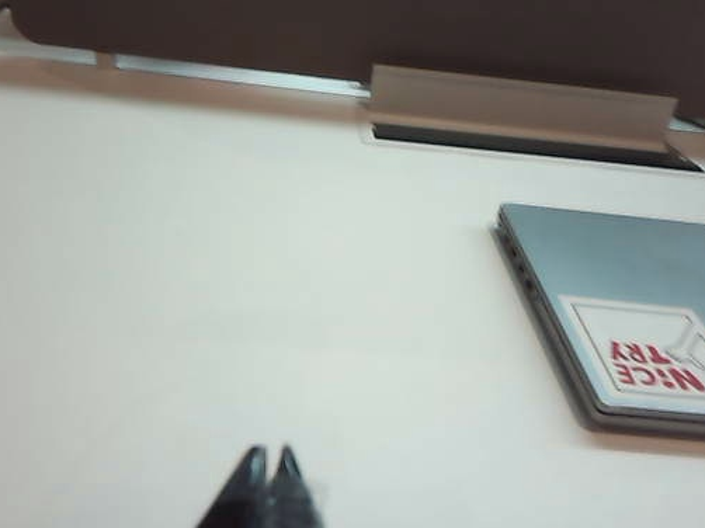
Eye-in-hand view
(1) Measure the sideways offset of the laptop from the jaws.
Solution: Around 216 mm to the right.
(2) Camera view: the white sticker left or right of the gripper?
Solution: The answer is right.
(3) The laptop — how far ahead of the fingertips along the approach axis?
Solution: Close to 276 mm.
(4) The white sticker — how far ahead of the fingertips along the approach axis?
Solution: 231 mm along the approach axis.
